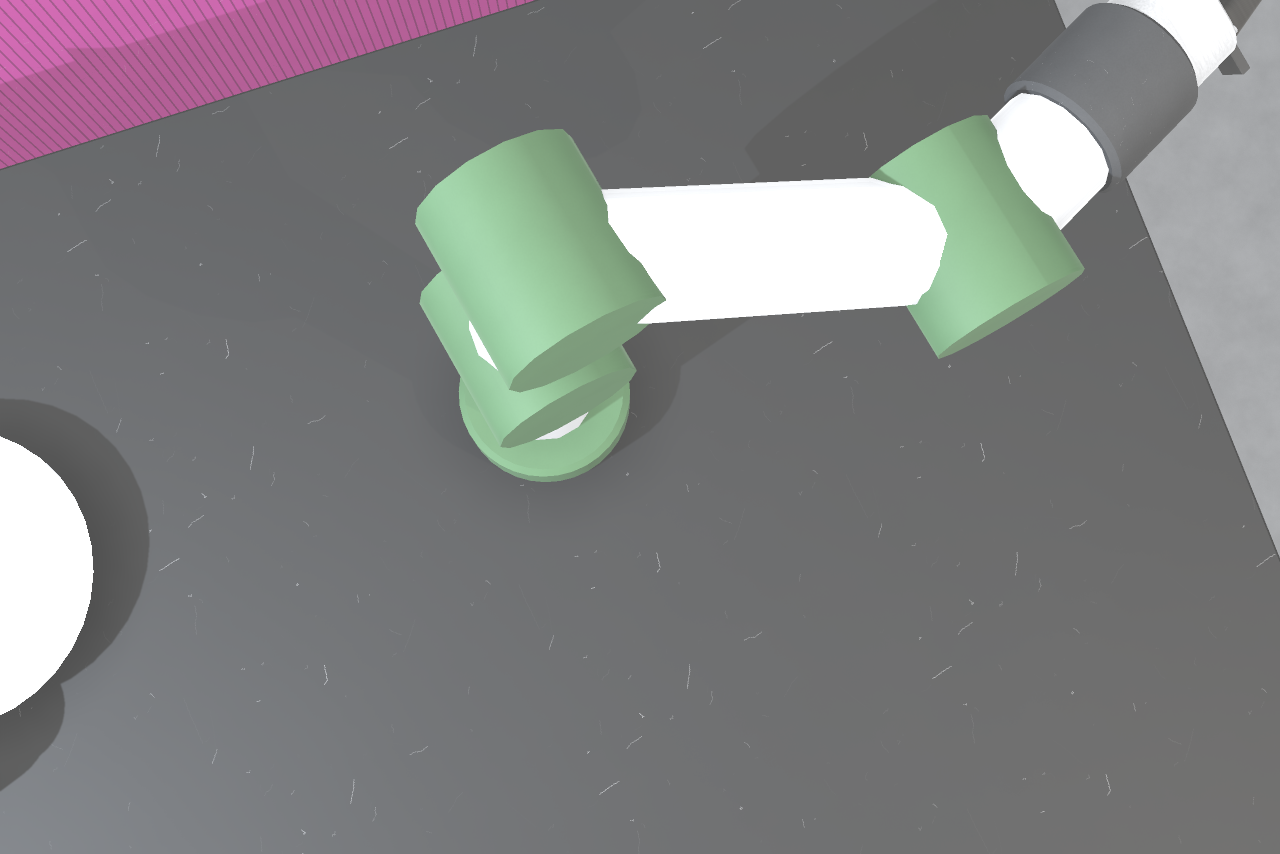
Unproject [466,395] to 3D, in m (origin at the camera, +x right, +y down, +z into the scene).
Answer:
(-0.108, -0.020, 0.969)

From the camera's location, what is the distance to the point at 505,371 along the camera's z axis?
685mm

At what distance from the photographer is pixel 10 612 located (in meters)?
0.976

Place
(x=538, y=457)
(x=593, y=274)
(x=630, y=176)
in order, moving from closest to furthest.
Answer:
(x=593, y=274)
(x=538, y=457)
(x=630, y=176)

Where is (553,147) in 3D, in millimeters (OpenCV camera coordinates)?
(-38, -122, 682)

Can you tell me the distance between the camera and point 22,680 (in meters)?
0.953

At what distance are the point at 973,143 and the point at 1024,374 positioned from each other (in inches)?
12.11

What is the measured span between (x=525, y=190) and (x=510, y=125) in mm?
381

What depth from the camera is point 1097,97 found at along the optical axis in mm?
738

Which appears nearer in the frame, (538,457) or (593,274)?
(593,274)

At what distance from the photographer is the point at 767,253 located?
701 mm

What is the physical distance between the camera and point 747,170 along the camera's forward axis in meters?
1.029

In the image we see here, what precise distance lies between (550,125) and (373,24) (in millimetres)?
520

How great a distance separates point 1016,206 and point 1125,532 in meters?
0.341

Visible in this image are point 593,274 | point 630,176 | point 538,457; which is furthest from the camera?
point 630,176

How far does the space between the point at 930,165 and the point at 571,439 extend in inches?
12.75

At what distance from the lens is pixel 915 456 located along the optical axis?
999 mm

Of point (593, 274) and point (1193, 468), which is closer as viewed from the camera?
point (593, 274)

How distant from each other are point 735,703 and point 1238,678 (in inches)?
12.42

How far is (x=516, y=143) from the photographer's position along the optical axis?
2.210 feet

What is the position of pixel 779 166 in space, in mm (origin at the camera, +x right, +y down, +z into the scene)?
(92, -172, 1030)

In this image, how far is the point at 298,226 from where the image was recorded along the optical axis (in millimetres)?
1022

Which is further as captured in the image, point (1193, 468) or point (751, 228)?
point (1193, 468)
